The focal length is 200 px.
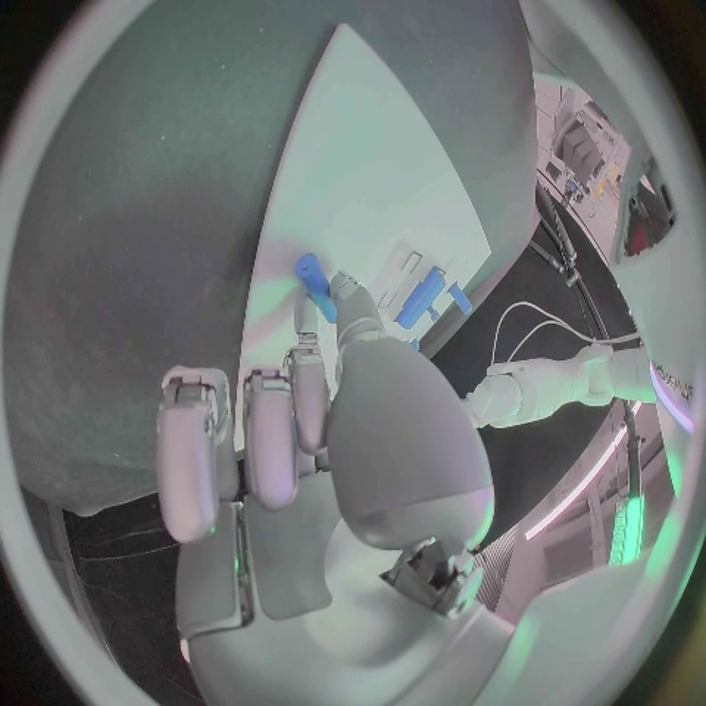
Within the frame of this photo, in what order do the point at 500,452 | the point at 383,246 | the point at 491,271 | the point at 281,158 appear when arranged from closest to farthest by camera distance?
the point at 281,158, the point at 383,246, the point at 491,271, the point at 500,452

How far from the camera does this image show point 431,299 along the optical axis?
19.4cm

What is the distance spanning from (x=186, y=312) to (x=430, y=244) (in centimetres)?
20.9

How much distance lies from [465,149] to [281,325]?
18.8cm

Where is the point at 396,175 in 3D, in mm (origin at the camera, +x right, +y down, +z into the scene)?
(32, -89, 105)

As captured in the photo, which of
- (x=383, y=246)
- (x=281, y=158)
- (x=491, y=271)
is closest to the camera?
(x=281, y=158)

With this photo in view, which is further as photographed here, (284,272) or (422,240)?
(422,240)

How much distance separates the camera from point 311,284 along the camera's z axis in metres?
0.116

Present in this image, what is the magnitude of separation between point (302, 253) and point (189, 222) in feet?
0.211

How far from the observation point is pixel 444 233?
0.585 feet

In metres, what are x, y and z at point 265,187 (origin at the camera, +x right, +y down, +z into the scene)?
(-0.038, -0.062, 0.077)

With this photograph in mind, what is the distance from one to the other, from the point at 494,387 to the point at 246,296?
1.416ft

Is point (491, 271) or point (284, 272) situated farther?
point (491, 271)

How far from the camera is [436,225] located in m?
0.162

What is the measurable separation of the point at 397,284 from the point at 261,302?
0.390ft

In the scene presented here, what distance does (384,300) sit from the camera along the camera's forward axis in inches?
7.22

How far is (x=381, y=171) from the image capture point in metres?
0.098

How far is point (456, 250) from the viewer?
0.220 meters

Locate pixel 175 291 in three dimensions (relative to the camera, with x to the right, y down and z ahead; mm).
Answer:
(-91, -26, 82)

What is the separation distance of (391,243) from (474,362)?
762 millimetres

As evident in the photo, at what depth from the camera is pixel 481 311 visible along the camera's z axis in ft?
2.244

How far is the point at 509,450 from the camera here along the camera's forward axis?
712 mm

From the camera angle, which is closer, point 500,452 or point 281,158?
point 281,158
